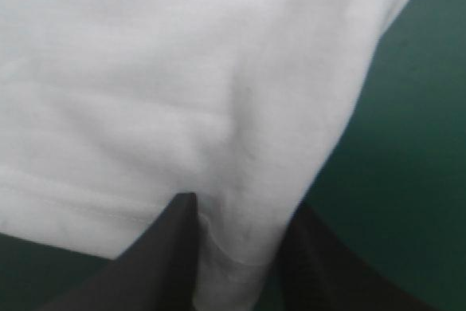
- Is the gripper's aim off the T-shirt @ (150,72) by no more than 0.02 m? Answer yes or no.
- no
